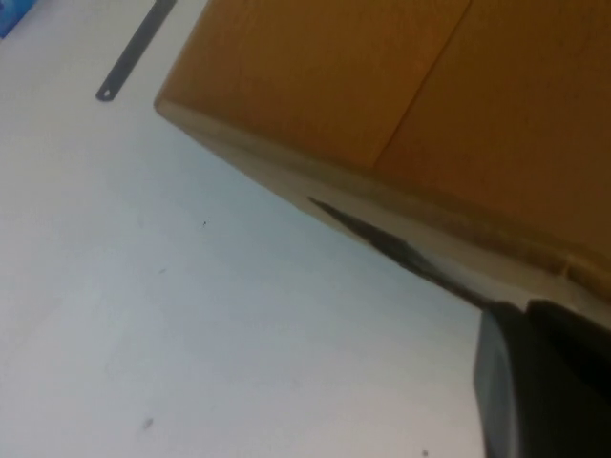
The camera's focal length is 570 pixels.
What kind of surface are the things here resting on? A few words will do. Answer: A pale, speckled flat surface
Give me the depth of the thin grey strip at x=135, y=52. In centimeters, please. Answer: 63.1
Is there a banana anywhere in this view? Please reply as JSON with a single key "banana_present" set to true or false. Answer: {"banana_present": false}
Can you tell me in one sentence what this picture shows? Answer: A brown cardboard-like box with a dark slot in its side sits on a pale surface, with a dark gripper part at the lower right, a thin grey strip at the upper left and a bit of something blue in the corner.
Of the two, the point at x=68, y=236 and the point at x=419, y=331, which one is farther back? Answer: point at x=68, y=236
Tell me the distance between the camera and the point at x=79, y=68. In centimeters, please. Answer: 65.9
